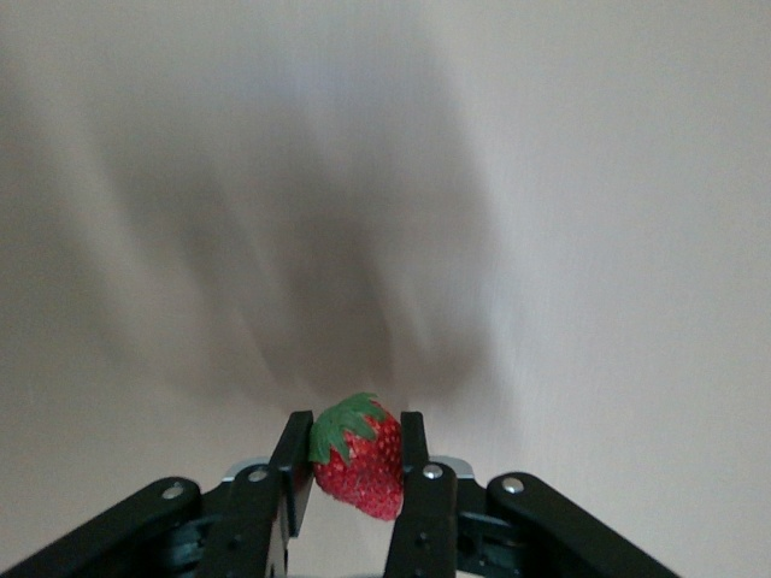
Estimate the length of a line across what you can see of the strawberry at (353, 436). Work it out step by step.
Physical span ≈ 3.2 cm
Edge pixels: (352, 396), (357, 507)
Span in pixels = √((357 - 352)² + (507 - 396)²) = 111 px
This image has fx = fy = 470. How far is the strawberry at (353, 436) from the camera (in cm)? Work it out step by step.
Distance from the camera = focal length · physical span / span in pixels = 470 · 3.2 / 111 = 13.5 cm
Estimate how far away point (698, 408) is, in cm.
16.7
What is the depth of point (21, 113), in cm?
16.2
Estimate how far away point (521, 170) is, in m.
0.161
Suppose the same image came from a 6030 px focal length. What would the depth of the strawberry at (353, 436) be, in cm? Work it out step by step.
Distance from the camera = focal length · physical span / span in pixels = 6030 · 3.2 / 111 = 173.8 cm
